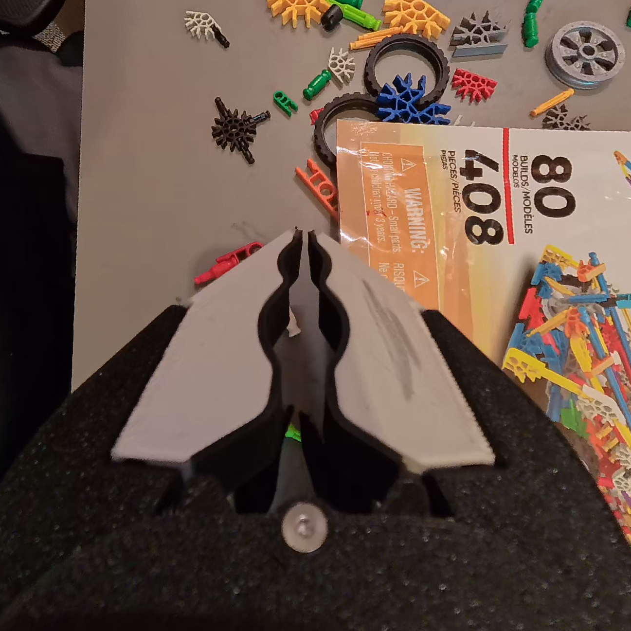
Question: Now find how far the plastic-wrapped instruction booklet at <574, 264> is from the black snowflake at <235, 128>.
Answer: I get 7.1 inches.

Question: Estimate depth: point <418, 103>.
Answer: Close to 7.6 inches.

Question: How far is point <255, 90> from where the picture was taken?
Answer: Maybe 7.8 inches.

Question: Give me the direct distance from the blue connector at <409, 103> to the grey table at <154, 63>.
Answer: Approximately 5.5 inches.

